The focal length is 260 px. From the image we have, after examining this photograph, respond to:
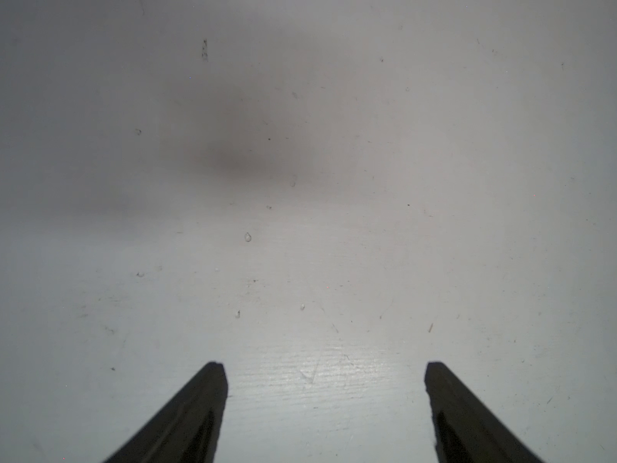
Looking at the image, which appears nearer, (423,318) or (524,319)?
(423,318)

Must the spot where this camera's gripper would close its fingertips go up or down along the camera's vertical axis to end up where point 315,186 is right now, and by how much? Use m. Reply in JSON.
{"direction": "up", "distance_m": 0.078}

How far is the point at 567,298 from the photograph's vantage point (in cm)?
25.9

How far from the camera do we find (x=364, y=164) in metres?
0.190

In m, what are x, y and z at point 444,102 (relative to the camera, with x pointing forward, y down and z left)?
(0.204, -0.100, -0.113)

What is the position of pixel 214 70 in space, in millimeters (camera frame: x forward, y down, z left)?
(161, -92, 57)

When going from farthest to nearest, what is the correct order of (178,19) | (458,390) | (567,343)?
1. (567,343)
2. (178,19)
3. (458,390)

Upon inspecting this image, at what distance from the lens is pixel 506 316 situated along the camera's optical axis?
0.780 ft

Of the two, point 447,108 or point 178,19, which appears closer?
point 178,19

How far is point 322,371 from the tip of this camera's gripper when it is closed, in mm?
110

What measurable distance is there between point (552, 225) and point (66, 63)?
398 millimetres

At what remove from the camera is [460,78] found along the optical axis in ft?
0.678

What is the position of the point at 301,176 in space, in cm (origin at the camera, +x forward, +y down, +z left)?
(17.9, -3.6, 0.4)

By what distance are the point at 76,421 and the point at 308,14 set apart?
0.888 feet

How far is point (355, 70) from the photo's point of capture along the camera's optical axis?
183 mm

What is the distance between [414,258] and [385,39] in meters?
0.160

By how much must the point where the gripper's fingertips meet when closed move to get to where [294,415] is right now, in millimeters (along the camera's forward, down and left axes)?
(95, 75, 17)

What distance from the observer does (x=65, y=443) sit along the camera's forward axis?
158 mm

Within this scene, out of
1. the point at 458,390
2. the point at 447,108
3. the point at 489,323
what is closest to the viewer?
the point at 458,390

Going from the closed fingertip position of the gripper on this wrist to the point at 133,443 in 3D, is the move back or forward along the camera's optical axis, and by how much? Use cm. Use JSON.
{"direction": "back", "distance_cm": 3.1}

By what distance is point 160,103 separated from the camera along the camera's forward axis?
0.156 meters

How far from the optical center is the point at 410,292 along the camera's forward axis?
0.209m

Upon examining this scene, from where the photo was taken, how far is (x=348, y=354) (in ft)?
0.651

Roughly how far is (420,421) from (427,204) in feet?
0.579

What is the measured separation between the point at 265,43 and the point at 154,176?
0.342ft

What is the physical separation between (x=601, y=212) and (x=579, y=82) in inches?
5.33

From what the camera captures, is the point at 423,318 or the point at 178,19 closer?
the point at 178,19
